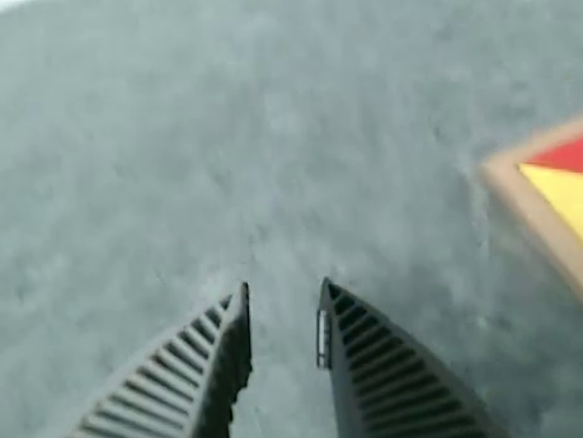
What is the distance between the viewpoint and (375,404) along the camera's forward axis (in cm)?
9.1

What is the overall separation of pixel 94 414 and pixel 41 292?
0.189 meters

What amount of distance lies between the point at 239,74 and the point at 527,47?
0.470 ft

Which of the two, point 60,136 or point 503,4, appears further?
point 60,136

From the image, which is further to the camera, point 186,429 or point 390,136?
point 390,136

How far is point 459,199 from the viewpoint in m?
0.221

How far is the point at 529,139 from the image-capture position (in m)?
0.227

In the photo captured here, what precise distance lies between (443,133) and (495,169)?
3.2 cm

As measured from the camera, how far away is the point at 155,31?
1.163ft

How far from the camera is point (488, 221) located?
8.31 inches

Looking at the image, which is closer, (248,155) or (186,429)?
(186,429)

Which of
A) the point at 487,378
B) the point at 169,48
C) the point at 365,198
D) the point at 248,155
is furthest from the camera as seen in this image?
the point at 169,48

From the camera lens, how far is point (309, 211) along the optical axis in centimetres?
23.8

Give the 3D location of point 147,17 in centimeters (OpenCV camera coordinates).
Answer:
(-9.1, -12.9, 36.7)

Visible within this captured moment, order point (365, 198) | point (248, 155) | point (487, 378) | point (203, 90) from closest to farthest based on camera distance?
1. point (487, 378)
2. point (365, 198)
3. point (248, 155)
4. point (203, 90)

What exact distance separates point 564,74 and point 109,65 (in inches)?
9.89

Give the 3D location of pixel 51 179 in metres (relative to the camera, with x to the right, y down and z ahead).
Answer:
(-0.124, -0.020, 0.301)

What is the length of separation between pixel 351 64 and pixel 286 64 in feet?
0.117

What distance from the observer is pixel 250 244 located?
0.236 meters

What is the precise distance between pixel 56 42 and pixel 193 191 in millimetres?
191

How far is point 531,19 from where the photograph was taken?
26.6cm

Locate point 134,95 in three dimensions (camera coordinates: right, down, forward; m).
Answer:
(-0.088, -0.069, 0.322)

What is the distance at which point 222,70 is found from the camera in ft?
1.023
